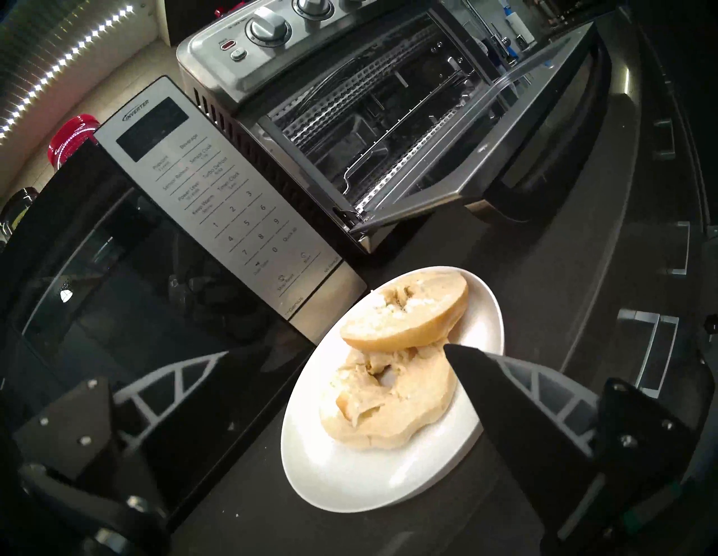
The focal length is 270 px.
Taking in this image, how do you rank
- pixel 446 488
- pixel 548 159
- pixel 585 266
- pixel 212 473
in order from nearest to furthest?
pixel 446 488
pixel 585 266
pixel 548 159
pixel 212 473

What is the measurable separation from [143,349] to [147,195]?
0.131 metres

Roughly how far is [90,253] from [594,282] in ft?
1.168

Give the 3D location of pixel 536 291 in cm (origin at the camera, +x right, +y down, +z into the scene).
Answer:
(10.9, 0.9, 15.6)

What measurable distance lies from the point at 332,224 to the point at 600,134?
0.289 meters

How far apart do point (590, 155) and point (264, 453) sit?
394 millimetres

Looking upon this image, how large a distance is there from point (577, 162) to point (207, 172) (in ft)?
1.019

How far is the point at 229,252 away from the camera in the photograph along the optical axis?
238 mm

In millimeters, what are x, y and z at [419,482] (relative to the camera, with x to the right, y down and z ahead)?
(29, 95, 114)

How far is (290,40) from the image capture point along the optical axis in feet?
0.868

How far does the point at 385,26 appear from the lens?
324mm

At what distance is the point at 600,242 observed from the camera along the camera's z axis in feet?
0.472

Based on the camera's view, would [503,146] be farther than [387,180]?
No

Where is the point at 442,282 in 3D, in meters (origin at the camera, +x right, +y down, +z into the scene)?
(0.057, 0.004, 0.180)

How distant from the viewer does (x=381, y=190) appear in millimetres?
326

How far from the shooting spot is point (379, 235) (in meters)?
0.324

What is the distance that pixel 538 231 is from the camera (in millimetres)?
191

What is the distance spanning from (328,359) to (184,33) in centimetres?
77.4

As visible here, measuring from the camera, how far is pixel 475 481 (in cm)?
10.6

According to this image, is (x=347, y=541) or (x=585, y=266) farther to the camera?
(x=585, y=266)

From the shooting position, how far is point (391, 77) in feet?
1.119

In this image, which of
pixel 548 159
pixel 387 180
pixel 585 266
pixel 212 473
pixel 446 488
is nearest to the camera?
pixel 446 488

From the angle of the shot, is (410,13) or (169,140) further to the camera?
(410,13)
